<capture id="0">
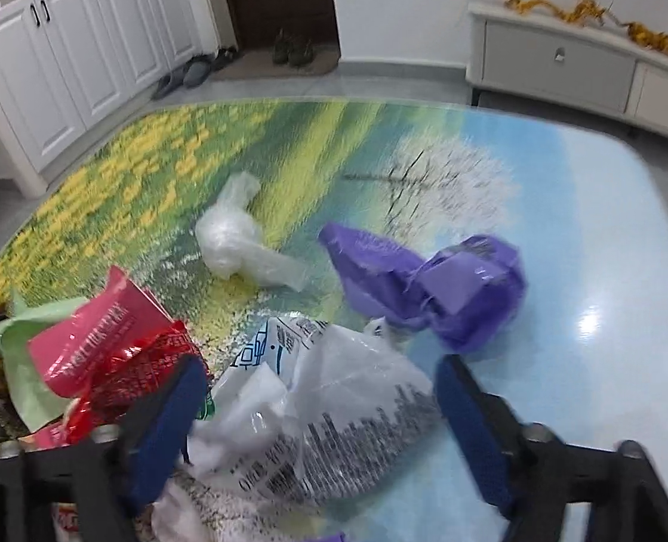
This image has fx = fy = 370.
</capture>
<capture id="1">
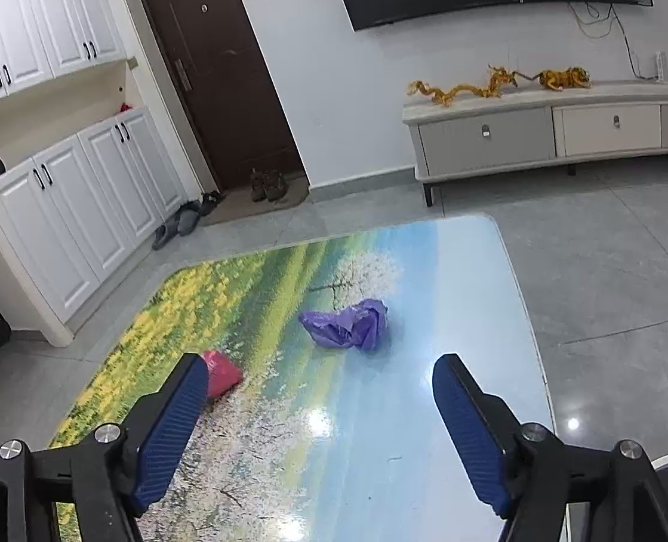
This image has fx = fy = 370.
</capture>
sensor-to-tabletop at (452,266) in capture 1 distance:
16.9 inches.
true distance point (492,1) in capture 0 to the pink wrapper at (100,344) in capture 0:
63.0 inches.
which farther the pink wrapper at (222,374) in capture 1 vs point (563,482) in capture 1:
The pink wrapper at (222,374) in capture 1.
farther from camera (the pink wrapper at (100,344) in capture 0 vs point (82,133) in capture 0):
Point (82,133) in capture 0.
